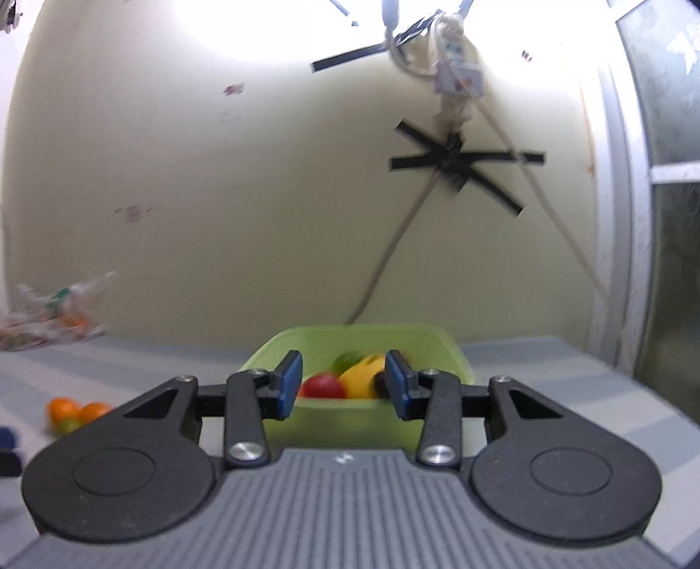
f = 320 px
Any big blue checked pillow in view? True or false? false
Find the basket. Give the pixel, then the depth in inches. If something is missing from the image, reply 'none'. 363,421, 7.5 inches
